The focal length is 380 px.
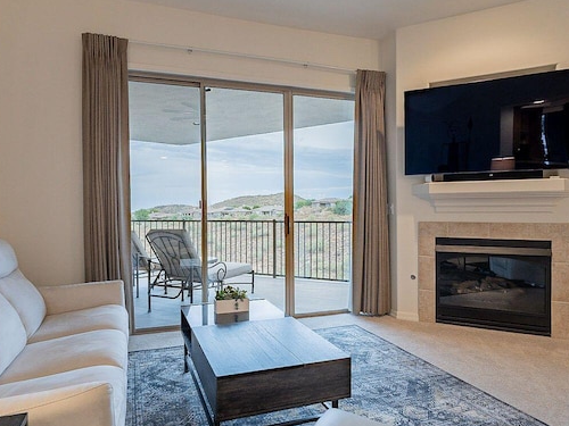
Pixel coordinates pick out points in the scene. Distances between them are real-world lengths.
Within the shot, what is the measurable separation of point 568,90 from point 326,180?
85.0 inches

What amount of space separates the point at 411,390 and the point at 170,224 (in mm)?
2418

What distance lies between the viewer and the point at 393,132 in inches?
161

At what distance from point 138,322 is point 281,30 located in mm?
3158

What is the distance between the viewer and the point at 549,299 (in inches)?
140

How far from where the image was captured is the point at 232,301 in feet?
8.22

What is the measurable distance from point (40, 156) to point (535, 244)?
14.1ft

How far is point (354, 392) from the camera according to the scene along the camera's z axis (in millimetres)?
2349

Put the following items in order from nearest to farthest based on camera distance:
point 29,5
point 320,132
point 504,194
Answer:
1. point 29,5
2. point 504,194
3. point 320,132

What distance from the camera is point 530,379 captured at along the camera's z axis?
2591mm

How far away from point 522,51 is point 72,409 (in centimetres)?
420

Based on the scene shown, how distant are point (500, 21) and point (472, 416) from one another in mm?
3339

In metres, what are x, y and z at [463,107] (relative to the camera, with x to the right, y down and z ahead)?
(1.61, -0.96, 3.59)

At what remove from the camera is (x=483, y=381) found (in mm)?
2553

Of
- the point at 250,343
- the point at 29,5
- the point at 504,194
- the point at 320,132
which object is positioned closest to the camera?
the point at 250,343

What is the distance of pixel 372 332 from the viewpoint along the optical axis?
138 inches

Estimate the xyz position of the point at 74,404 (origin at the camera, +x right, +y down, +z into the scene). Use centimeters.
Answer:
(-64, 59, 112)

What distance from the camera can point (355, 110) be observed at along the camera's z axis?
407 centimetres

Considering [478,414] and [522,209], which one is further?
[522,209]

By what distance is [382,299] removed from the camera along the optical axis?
4.09 meters

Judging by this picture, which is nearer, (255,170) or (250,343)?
(250,343)

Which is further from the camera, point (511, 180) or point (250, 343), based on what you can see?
point (511, 180)

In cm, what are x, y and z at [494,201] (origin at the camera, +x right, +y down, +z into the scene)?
(190, -10, 364)
